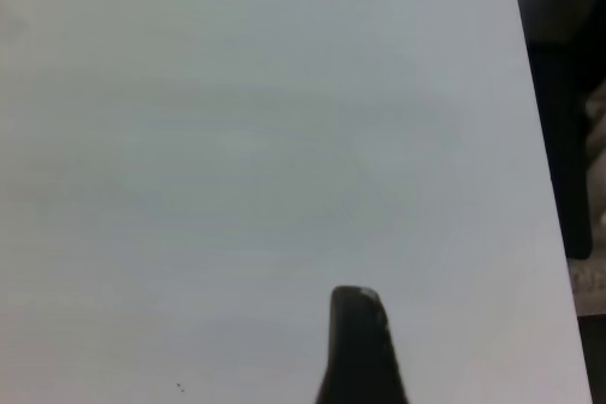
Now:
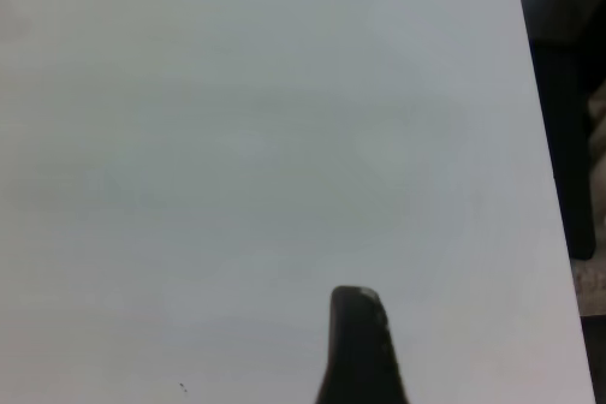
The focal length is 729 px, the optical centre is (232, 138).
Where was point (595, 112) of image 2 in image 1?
[593, 113]
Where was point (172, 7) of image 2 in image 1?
[169, 7]
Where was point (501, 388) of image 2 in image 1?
[499, 389]
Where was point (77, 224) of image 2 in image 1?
[74, 224]
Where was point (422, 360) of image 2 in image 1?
[419, 360]
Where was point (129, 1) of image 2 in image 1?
[126, 1]
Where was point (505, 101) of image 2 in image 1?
[502, 101]
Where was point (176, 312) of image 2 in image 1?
[172, 312]
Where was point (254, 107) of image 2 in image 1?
[251, 107]
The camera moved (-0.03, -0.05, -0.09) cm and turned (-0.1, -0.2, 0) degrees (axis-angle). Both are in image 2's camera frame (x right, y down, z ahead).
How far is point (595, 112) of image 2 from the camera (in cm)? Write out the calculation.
Match in image 1: (593, 113)
Lens distortion: small
With the camera's turn undone = (593, 113) rotated by (0.1, 0.2, 0) degrees = (596, 112)
Shift in x = 596 - 595 = 1 px, too small to triangulate
Estimated depth: about 94.5 cm
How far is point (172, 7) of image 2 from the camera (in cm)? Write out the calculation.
Match in image 1: (169, 7)
Lens distortion: small
With the camera's turn undone = (169, 7) rotated by (0.1, 0.2, 0) degrees = (172, 6)
Shift in y = 6 - 7 = -1 px, too small to triangulate
Estimated depth: about 57.8 cm
